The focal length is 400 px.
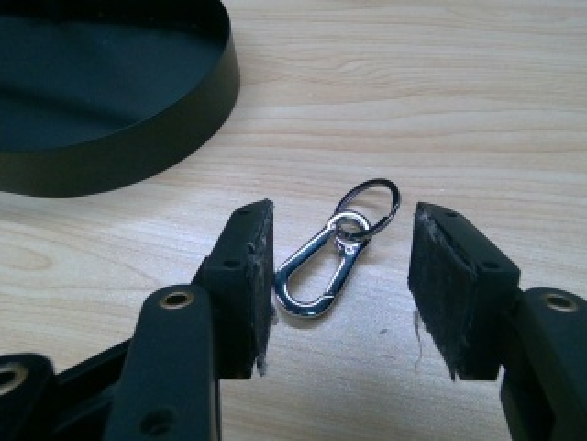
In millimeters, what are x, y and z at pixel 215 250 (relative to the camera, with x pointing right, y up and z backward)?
(-16, -6, -81)

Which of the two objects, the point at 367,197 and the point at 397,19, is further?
the point at 397,19

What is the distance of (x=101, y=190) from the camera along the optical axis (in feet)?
0.609

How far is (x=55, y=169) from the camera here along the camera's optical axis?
0.171 meters

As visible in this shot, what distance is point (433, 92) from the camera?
21.4cm

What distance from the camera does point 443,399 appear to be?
125 millimetres

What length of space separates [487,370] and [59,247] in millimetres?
166

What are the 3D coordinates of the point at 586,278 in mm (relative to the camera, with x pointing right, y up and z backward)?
(110, -22, -144)

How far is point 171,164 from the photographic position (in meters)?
0.193

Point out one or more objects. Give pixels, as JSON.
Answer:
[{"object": "key ring", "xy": [327, 265]}]

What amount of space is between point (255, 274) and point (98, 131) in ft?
0.560

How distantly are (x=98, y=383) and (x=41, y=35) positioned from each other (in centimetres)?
28.8

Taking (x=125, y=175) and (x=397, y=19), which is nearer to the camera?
(x=125, y=175)

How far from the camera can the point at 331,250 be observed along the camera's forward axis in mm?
161

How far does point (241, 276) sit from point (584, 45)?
0.887 ft

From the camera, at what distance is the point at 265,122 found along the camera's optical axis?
0.208 meters

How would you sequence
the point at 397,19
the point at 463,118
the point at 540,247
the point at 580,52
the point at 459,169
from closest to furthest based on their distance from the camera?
the point at 540,247
the point at 459,169
the point at 463,118
the point at 580,52
the point at 397,19

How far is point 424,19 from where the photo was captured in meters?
0.260
